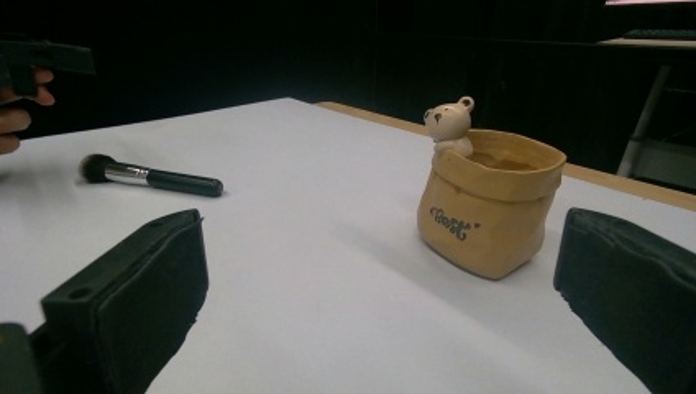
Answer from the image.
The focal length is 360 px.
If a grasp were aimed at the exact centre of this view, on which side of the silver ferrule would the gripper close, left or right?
Right.
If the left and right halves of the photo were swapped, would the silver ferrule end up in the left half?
No.
